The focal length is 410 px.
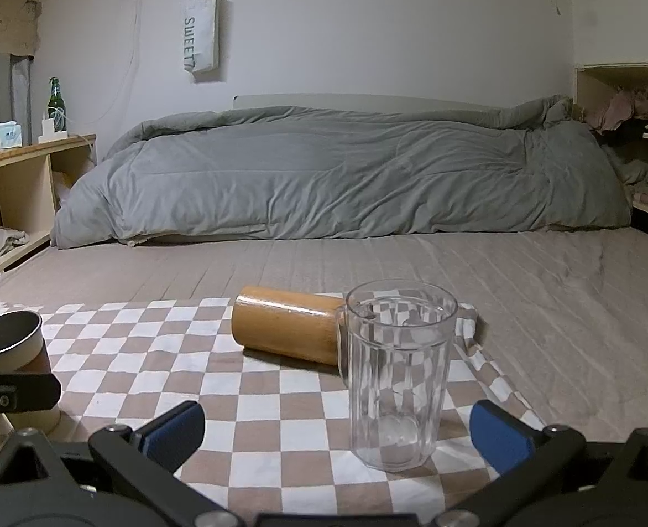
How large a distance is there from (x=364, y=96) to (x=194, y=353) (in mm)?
1222

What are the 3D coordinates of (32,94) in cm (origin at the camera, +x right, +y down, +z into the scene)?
(-119.1, -72.2, 126.9)

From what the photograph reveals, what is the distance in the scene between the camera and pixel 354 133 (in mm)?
1271

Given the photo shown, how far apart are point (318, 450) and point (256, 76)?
1.355m

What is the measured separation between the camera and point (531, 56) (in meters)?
1.360

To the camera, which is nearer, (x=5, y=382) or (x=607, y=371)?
(x=5, y=382)

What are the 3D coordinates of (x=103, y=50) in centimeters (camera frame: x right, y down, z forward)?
(-83.9, -82.7, 125.3)

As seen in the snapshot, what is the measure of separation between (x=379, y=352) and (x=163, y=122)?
1.308 m

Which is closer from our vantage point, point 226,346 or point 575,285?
point 226,346

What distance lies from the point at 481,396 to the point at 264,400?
0.680ft

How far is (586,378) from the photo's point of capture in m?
0.478

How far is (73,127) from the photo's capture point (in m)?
1.336

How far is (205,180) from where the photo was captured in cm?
109.5

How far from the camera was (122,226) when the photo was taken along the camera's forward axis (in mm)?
1058

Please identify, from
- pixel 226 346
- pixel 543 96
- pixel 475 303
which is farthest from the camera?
pixel 543 96

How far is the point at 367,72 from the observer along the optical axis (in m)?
1.374

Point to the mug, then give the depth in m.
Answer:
[400, 375], 0.251 m

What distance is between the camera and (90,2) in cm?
117.6
